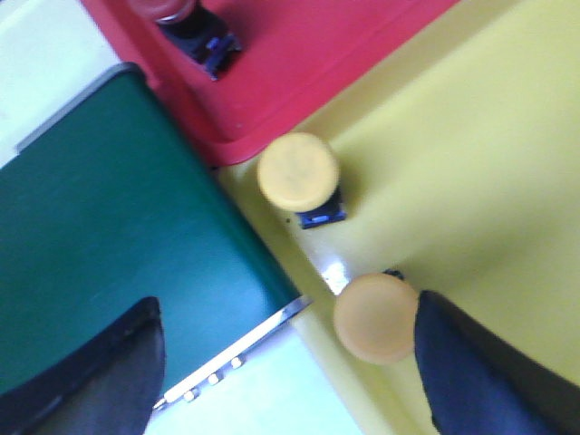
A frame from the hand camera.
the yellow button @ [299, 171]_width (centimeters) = 4
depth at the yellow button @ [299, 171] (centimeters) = 21
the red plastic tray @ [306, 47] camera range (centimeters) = 30
